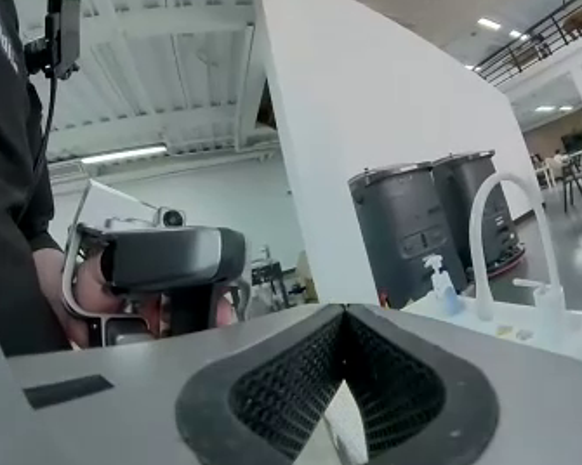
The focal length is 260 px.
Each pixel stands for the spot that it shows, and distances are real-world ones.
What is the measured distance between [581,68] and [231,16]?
5.821m

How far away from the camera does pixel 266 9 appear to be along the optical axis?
1188mm

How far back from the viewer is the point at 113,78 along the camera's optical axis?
2.189 m

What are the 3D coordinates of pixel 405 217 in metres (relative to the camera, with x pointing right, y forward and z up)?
(0.693, 1.504, 0.075)

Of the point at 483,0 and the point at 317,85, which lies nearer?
the point at 317,85

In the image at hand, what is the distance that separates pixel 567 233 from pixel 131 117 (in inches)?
201.40

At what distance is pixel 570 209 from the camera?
7.381ft

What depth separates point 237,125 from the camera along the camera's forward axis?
3418 millimetres

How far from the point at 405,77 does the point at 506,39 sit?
22.645ft

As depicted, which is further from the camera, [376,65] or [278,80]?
[376,65]

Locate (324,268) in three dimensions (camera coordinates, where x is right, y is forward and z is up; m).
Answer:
(0.154, 1.265, -0.172)

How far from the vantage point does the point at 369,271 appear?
1.289 m

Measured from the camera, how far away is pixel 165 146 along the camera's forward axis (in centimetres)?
351.7

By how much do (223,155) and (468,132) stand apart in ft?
12.645

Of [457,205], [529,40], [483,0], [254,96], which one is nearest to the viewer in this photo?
[457,205]

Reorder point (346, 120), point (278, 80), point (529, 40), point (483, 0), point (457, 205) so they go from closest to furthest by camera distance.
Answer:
point (278, 80) → point (457, 205) → point (346, 120) → point (529, 40) → point (483, 0)

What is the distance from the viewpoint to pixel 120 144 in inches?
143.05

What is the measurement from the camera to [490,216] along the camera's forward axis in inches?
67.57

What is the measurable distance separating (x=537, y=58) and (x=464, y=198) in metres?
5.319

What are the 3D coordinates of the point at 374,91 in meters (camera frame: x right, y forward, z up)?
(0.787, 2.231, 1.378)

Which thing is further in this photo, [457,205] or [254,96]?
[254,96]

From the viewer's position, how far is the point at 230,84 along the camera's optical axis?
277.4cm

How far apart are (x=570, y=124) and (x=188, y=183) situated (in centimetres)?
965.5
